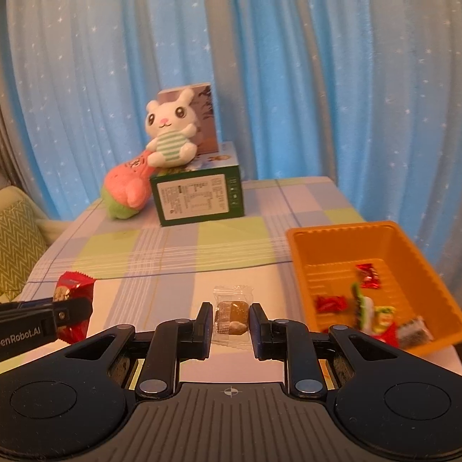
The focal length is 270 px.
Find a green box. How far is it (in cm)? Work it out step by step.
Location: (202, 189)
Endpoints: (152, 193), (240, 177)
Span in pixels = √((240 - 152)² + (193 - 177)²) = 89 px
Real span ≈ 20.2 cm
Depth = focal length × real span / span in pixels = 270 × 20.2 / 89 = 61.3 cm
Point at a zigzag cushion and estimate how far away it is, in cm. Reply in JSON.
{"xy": [7, 244], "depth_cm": 94.4}
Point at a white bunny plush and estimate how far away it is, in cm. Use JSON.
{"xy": [171, 122], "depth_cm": 54.0}
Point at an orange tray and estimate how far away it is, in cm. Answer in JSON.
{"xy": [327, 254], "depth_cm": 44.9}
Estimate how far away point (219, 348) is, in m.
0.346
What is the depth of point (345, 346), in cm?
7.4
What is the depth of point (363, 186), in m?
0.852
